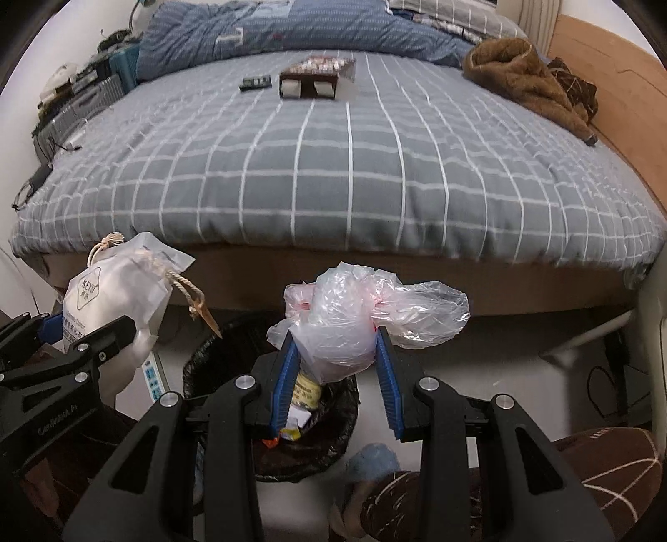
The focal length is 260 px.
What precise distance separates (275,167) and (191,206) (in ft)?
0.304

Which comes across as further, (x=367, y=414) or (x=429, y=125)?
(x=367, y=414)

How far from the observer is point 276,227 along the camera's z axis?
0.743 feet

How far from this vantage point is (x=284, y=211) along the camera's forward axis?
22.1 cm

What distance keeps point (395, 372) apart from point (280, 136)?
0.244 m

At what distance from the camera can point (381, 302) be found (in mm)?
115

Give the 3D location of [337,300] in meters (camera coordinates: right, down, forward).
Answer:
(-0.001, 0.012, 0.106)

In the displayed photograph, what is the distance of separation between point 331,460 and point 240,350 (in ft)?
0.861

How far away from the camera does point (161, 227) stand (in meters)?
0.221

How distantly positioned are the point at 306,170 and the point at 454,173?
147 mm

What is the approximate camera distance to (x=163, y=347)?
0.610 metres

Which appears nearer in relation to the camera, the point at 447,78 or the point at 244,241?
the point at 244,241

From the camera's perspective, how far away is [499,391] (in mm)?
566

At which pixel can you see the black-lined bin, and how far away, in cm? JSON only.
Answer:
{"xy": [319, 445], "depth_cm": 33.6}

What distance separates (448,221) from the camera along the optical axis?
225mm

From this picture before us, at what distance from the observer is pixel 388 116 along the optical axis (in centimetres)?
27.9

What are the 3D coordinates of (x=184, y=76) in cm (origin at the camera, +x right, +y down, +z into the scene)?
(-56.5, -71.4, 60.2)
